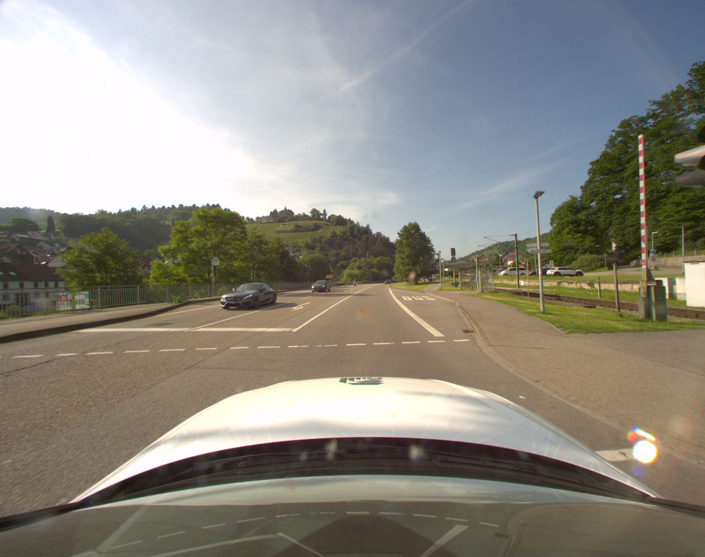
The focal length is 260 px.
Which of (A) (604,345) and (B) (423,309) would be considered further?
(B) (423,309)

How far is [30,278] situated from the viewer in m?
69.3

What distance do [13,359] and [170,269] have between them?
2725 cm

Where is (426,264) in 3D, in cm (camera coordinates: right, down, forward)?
(1629, -286, 6263)

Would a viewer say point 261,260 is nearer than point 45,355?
No

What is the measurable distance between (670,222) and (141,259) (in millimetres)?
69167

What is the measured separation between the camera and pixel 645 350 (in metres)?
5.45

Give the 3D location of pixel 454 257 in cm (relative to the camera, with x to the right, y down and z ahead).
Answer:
(1606, -325, 4367)

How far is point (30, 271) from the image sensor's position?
236ft

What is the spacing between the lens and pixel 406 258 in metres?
62.0

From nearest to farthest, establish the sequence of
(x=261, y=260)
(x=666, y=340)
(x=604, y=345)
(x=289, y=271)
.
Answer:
(x=604, y=345), (x=666, y=340), (x=261, y=260), (x=289, y=271)

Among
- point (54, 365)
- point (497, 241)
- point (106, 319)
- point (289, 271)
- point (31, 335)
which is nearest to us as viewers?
point (54, 365)

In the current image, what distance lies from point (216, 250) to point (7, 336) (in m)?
22.3

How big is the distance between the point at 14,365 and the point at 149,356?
7.19ft

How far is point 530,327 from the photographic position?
25.2ft

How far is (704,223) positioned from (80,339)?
6551cm

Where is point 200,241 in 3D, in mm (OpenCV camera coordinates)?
(-19498, -4317, 32808)

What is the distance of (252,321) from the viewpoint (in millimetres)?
10155

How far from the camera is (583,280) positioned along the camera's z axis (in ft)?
91.1

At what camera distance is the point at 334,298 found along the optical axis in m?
22.2

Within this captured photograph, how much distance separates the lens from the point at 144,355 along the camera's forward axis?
5.50 metres

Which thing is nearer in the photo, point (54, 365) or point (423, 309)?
point (54, 365)

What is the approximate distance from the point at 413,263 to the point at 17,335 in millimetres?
62813
